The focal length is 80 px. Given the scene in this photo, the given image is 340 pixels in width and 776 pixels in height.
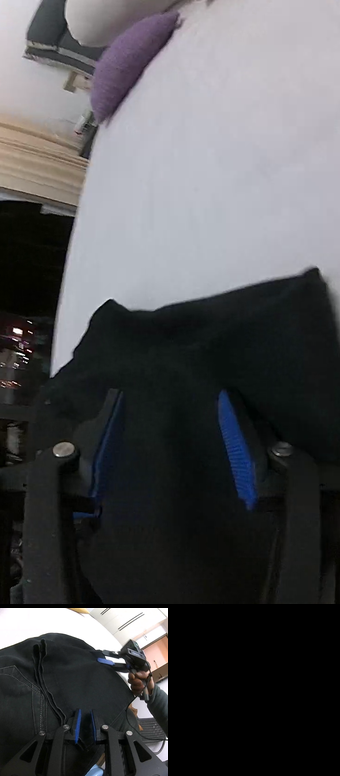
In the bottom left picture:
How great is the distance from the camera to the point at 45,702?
0.344 ft

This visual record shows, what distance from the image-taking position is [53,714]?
104mm

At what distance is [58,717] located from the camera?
4.15 inches

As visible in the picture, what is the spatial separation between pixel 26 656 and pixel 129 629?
2815mm

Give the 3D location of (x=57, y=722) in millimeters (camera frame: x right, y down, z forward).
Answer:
(-37, 43, 102)

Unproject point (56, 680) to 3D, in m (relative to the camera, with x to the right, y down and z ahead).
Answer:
(-0.047, -0.019, 0.127)

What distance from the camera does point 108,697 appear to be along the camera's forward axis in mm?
163

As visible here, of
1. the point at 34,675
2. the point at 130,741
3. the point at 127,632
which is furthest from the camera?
the point at 127,632

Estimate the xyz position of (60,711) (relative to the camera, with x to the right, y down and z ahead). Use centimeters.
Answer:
(-3.4, 2.8, 10.8)

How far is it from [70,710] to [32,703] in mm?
57

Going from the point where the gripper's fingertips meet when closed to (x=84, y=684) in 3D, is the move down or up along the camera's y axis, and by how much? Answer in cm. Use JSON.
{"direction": "up", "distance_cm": 4.8}

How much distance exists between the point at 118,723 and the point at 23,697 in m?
0.18

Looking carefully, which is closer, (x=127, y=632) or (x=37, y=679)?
(x=37, y=679)

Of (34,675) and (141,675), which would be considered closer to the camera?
(34,675)

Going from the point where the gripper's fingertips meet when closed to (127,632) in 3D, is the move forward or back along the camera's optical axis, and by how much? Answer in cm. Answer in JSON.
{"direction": "forward", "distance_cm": 156.5}

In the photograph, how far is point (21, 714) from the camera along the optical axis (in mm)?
79

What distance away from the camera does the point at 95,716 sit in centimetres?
10.1

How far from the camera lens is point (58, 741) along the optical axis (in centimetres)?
5.7

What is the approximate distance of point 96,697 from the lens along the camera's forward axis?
15.0cm

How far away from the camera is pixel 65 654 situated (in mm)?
149

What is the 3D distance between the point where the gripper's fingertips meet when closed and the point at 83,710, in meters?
0.006

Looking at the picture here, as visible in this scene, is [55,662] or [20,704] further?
[55,662]

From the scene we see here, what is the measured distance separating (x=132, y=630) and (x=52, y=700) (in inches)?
112.07

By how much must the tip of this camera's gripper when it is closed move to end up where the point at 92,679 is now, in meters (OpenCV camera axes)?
(0.014, -0.059, 0.032)

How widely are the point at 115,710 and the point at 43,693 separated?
0.462 ft

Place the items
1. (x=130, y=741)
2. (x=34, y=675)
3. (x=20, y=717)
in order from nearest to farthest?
(x=130, y=741), (x=20, y=717), (x=34, y=675)

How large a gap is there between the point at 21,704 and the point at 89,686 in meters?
0.12
